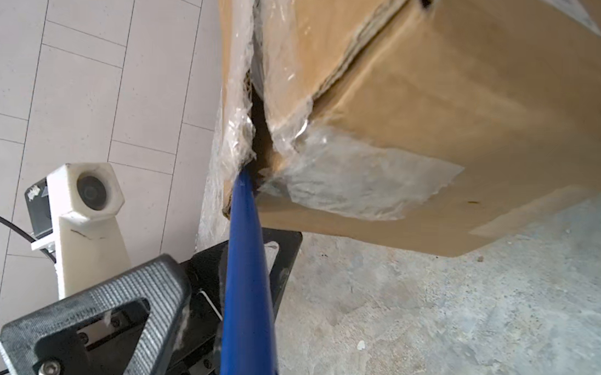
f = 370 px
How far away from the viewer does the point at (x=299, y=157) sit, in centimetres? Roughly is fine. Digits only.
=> 12
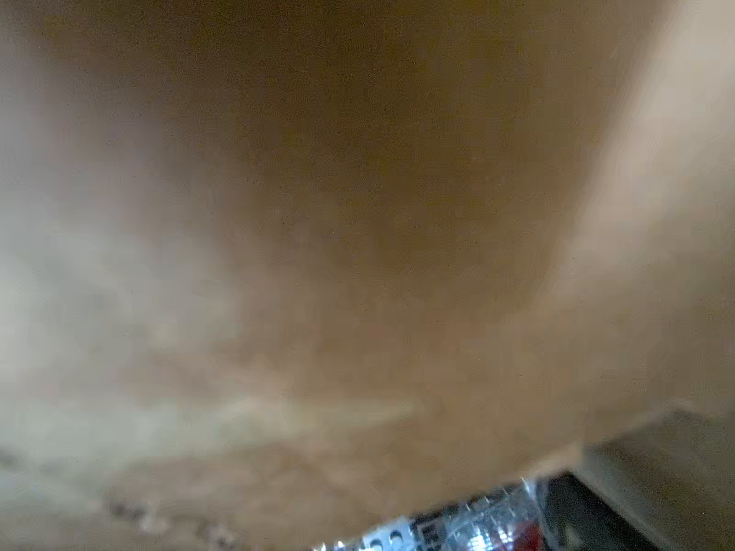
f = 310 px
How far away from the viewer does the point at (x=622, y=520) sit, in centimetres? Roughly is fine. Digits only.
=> 6
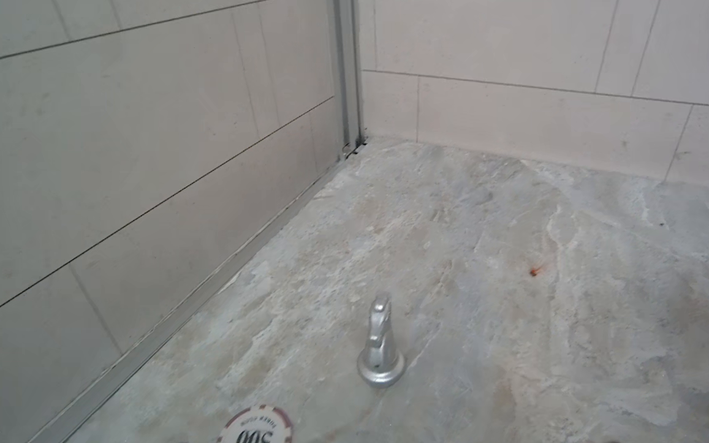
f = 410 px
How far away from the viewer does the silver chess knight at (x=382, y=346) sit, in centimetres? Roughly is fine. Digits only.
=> 23
